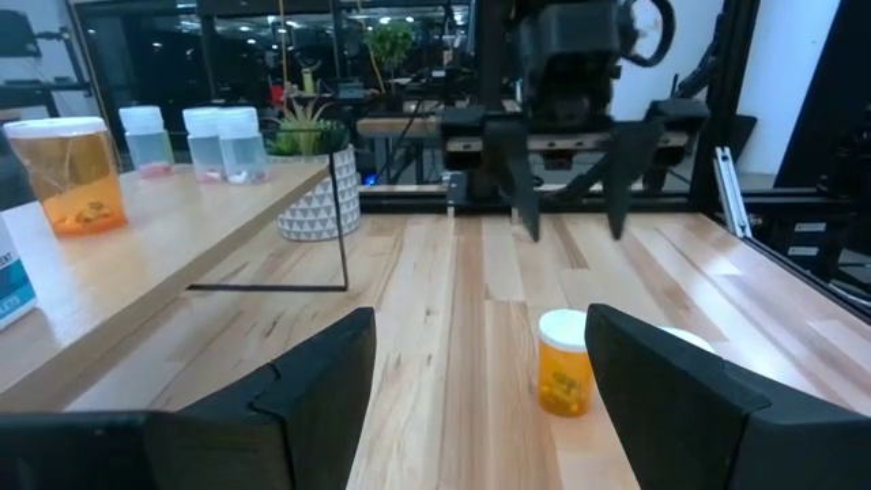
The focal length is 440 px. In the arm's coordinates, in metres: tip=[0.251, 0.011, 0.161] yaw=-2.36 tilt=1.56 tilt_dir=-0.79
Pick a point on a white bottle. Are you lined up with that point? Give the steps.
White bottle: pixel (17, 287)
Going straight down, the gripper lands: below the image
Offset right in the image ~ -0.180 m
Offset up in the image ~ 0.062 m
Image right, in the arm's axes = (cos(yaw), sin(yaw)) = (cos(-2.36), sin(-2.36)) = (-0.710, -0.704)
Image up, in the arm's axes = (-sin(yaw), cos(yaw)) = (0.704, -0.710)
Move = offset right * image right + offset up * image up = -0.180 * (-0.710, -0.704) + 0.062 * (0.704, -0.710) = (0.171, 0.083) m
Goal = tip + move = (0.251, 0.011) + (0.171, 0.083) = (0.422, 0.094) m
Distance to move = sqrt(0.171**2 + 0.083**2) = 0.190 m
Lined up (within 0.02 m)? 0.190 >= 0.02, so no
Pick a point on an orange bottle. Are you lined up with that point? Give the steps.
Orange bottle: pixel (61, 147)
Going straight down, the gripper lands: below the image
Offset right in the image ~ -0.231 m
Offset up in the image ~ 0.162 m
Image right, in the arm's axes = (cos(yaw), sin(yaw)) = (cos(-2.36), sin(-2.36)) = (-0.710, -0.704)
Image up, in the arm's axes = (-sin(yaw), cos(yaw)) = (0.704, -0.710)
Move = offset right * image right + offset up * image up = -0.231 * (-0.710, -0.704) + 0.162 * (0.704, -0.710) = (0.278, 0.048) m
Goal = tip + move = (0.251, 0.011) + (0.278, 0.048) = (0.529, 0.059) m
Distance to move = sqrt(0.278**2 + 0.048**2) = 0.282 m
Lined up (within 0.02 m)? 0.282 >= 0.02, so no
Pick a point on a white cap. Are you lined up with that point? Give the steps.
White cap: pixel (140, 117)
Going straight down, the gripper lands: below the image
Offset right in the image ~ -0.271 m
Offset up in the image ~ 0.299 m
Image right, in the arm's axes = (cos(yaw), sin(yaw)) = (cos(-2.36), sin(-2.36)) = (-0.710, -0.704)
Image up, in the arm's axes = (-sin(yaw), cos(yaw)) = (0.704, -0.710)
Move = offset right * image right + offset up * image up = -0.271 * (-0.710, -0.704) + 0.299 * (0.704, -0.710) = (0.403, -0.022) m
Goal = tip + move = (0.251, 0.011) + (0.403, -0.022) = (0.654, -0.011) m
Distance to move = sqrt(0.403**2 + (-0.022)**2) = 0.404 m
Lined up (within 0.02 m)? 0.404 >= 0.02, so no
